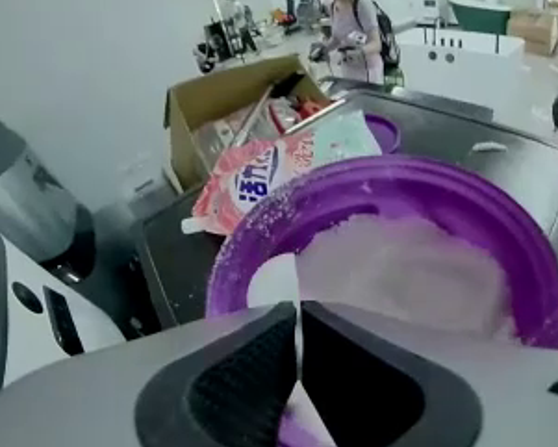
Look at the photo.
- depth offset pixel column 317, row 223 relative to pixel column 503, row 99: -174.9cm.
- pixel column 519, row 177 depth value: 31.3cm.
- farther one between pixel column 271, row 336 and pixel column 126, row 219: Pixel column 126, row 219.
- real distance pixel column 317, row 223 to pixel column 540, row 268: 13.9cm.
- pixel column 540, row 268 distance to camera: 10.1cm.
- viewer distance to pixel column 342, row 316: 10.5cm.
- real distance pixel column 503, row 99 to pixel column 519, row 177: 259.0cm.
